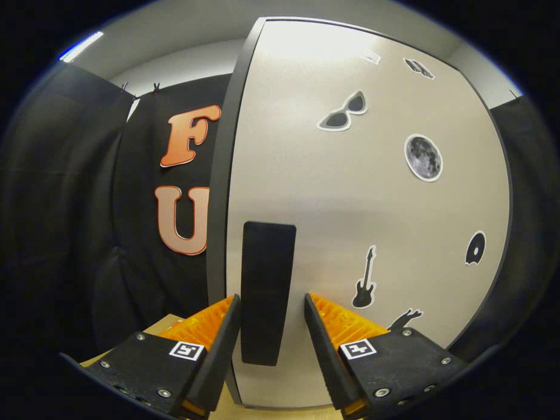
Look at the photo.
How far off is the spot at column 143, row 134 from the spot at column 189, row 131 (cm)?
29.6 cm
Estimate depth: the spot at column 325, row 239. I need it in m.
0.147 m
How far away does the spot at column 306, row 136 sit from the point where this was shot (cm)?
15.0 cm
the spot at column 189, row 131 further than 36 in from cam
no
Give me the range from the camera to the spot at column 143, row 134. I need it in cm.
71.6 cm
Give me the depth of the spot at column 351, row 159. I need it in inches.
5.8 in
